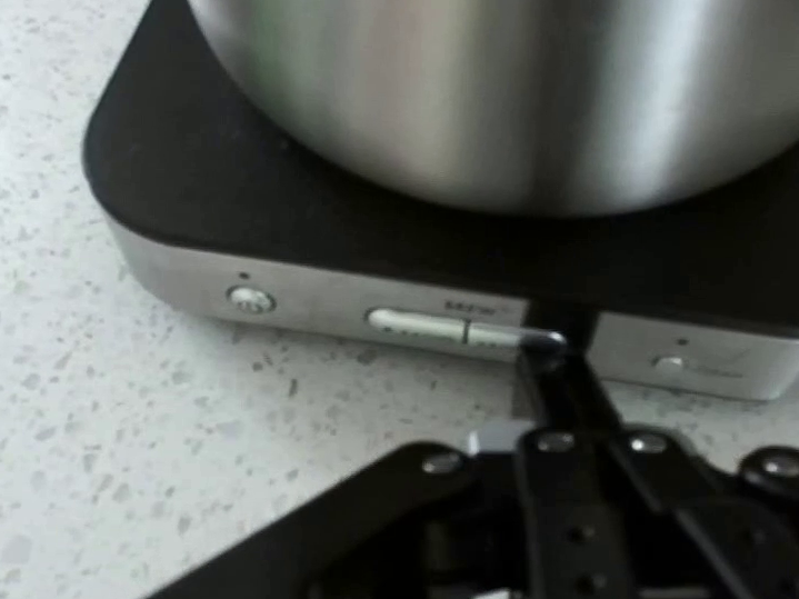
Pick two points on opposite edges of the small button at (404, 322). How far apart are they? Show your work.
Actual size ≈ 2.0 cm
Opposite edges: (366, 317), (464, 331)
Size in the image = √((464 - 366)² + (331 - 317)²) = 99 px
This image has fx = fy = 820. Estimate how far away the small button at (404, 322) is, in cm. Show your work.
Depth = focal length · actual size / size in the image = 820 · 2.0 / 99 = 16.6 cm
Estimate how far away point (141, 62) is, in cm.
18.3
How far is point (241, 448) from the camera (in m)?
0.175
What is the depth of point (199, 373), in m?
0.184
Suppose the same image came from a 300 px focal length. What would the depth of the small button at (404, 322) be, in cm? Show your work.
Depth = focal length · actual size / size in the image = 300 · 2.0 / 99 = 6.1 cm
